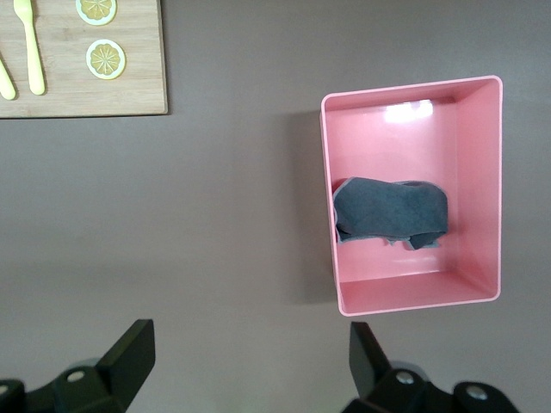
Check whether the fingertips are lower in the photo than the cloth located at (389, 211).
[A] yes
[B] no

A

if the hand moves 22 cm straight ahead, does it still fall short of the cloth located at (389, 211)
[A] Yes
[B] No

A

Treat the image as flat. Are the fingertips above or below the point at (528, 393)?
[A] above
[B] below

A

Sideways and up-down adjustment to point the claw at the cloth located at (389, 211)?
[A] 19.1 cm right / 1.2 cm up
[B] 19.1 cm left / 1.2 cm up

A

